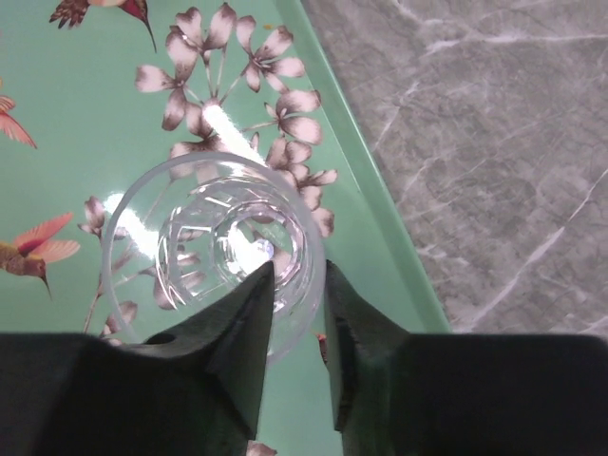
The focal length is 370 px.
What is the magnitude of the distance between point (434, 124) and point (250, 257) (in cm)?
14.2

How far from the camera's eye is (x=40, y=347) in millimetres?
33

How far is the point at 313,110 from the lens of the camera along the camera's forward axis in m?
0.229

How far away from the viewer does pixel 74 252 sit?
22.7 centimetres

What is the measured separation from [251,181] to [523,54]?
19.0cm

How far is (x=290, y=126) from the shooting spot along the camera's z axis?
0.750 feet

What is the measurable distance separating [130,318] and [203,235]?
6.9cm

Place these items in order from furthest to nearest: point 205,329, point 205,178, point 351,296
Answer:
point 205,178 > point 351,296 > point 205,329

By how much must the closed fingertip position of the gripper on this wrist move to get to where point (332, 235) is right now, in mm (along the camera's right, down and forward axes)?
(19, -13, 80)

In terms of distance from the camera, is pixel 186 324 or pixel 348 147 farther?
pixel 348 147

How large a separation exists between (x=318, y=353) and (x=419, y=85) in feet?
0.586

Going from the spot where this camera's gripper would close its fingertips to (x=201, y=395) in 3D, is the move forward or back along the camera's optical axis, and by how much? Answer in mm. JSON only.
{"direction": "back", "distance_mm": 92}

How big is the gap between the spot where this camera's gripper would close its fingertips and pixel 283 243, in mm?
78

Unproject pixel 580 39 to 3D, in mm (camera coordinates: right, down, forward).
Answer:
(172, -119, 235)

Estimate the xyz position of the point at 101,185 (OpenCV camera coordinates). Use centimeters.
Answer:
(-12.8, -2.5, 22.7)

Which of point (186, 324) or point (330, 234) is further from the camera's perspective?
point (330, 234)

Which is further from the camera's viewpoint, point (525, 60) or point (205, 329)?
point (525, 60)

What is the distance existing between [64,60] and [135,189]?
0.091 m

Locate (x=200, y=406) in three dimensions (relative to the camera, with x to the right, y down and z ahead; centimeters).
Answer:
(-1.7, 2.8, 5.9)

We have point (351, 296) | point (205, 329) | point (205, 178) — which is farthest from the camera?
point (205, 178)

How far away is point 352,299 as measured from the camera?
10.2 centimetres

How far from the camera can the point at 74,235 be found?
0.227 m

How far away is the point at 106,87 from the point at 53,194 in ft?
0.239

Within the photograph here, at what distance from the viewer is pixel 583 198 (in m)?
0.236

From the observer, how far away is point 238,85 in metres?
0.228

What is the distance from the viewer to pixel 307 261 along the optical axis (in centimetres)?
22.7

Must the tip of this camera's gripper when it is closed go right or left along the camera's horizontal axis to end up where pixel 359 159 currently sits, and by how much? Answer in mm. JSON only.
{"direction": "right", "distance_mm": 34}
